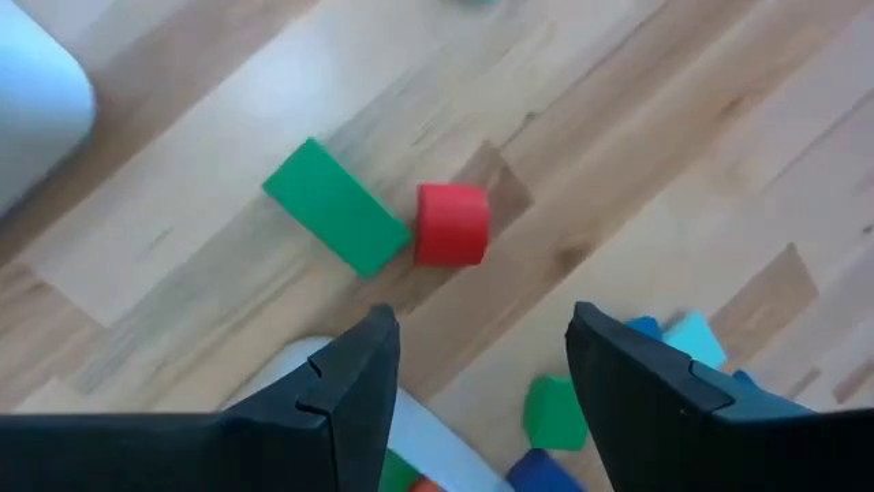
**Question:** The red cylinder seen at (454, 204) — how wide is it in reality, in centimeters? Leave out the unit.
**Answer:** 3.1

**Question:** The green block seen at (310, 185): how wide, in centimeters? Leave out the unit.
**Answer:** 2.8

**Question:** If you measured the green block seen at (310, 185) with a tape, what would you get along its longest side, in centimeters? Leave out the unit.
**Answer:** 5.9

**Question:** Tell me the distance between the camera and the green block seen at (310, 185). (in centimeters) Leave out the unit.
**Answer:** 18.4

